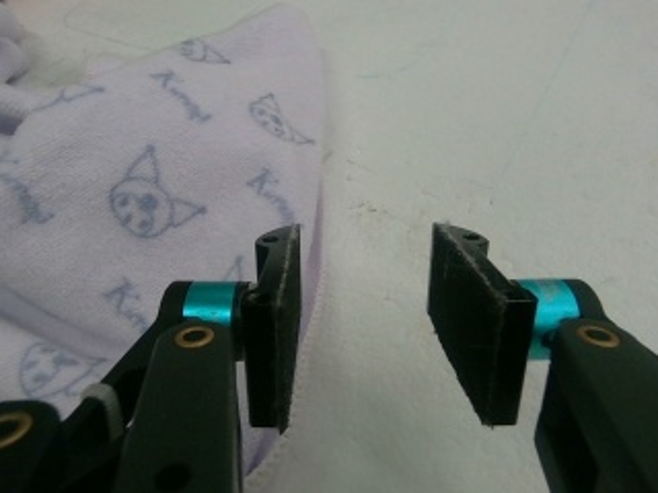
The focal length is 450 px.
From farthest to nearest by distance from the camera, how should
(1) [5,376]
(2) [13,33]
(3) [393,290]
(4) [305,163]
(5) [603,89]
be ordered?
(2) [13,33] > (5) [603,89] > (4) [305,163] > (3) [393,290] > (1) [5,376]

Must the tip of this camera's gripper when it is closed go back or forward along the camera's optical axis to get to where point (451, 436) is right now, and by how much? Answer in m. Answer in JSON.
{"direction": "forward", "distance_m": 0.020}

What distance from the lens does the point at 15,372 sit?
0.13 m

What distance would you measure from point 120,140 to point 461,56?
193 millimetres

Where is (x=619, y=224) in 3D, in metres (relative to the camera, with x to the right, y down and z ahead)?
(0.114, -0.009, 0.177)

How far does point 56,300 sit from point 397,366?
0.357ft

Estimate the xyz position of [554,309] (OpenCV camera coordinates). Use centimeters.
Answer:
(4.0, 1.1, 8.1)

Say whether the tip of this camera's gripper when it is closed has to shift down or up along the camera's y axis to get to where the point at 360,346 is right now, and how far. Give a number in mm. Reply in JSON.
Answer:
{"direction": "down", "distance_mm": 25}

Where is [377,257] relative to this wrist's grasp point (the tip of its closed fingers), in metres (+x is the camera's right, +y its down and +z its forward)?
(0.012, -0.004, 0.062)

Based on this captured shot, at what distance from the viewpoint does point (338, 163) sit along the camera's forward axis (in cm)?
20.8

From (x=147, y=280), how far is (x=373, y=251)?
0.275ft

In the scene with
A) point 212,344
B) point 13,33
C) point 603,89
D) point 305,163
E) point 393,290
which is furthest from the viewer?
point 13,33

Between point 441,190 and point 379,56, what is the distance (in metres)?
0.11

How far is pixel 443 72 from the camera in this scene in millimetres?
246

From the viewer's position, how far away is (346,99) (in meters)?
0.24

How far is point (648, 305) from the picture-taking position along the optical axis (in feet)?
0.51

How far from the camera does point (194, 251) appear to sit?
15.6cm

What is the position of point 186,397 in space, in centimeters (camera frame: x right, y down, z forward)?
(-1.9, 2.0, 5.8)

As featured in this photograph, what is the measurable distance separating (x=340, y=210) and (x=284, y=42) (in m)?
0.09

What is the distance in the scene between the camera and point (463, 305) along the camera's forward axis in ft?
0.30

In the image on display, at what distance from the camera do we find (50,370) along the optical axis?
12.9 cm

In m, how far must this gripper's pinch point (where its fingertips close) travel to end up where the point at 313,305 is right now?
0.05

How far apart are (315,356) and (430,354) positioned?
38 millimetres

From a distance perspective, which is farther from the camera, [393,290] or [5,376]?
[393,290]

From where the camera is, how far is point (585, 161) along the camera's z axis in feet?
0.66

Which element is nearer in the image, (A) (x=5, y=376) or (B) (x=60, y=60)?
(A) (x=5, y=376)
